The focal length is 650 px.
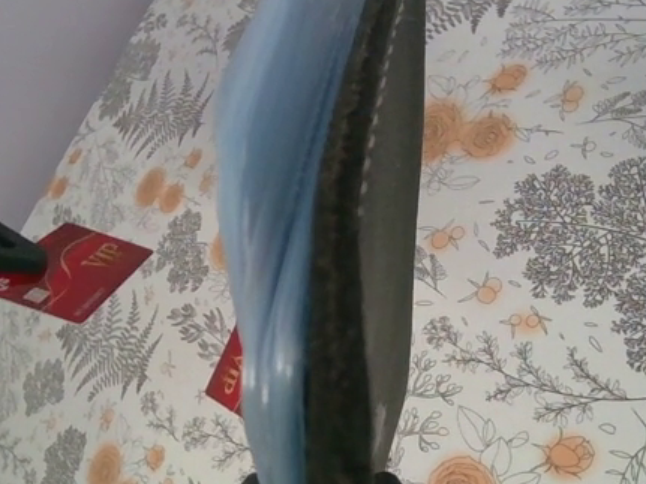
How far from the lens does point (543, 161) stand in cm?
35.4

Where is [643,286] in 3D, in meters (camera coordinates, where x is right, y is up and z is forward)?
(0.147, -0.021, 0.295)

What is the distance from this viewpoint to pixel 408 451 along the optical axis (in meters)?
0.332

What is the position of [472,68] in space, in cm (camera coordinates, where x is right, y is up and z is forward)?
(9.4, 10.9, 41.3)

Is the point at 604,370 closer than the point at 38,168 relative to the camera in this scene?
Yes

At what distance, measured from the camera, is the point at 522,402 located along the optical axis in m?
0.306

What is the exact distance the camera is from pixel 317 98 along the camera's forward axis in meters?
0.074

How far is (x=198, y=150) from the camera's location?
0.567 meters

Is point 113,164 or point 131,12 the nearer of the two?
point 113,164

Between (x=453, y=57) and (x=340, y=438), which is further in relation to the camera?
(x=453, y=57)

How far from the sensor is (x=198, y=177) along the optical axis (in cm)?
55.1

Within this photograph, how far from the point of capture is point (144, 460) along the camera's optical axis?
0.452m

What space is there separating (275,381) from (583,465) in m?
0.262

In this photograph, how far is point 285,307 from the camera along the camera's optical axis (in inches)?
2.51

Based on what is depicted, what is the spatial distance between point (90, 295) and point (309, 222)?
25.3 centimetres

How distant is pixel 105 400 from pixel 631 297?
0.395 meters

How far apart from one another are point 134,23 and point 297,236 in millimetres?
799

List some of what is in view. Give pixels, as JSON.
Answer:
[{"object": "holder", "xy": [360, 212]}]
